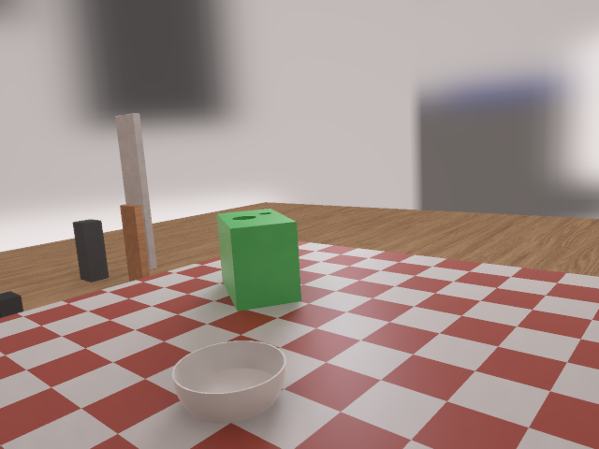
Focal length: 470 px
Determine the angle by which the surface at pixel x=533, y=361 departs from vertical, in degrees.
90
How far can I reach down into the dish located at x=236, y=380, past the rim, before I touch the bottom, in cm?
1.7
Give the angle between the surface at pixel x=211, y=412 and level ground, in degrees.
71
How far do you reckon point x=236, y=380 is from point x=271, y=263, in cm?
14.9
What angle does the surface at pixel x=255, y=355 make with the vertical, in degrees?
14
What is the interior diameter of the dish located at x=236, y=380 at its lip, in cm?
6.4
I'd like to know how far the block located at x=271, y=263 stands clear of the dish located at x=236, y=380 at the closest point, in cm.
11.4
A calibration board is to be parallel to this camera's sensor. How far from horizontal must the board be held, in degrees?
80
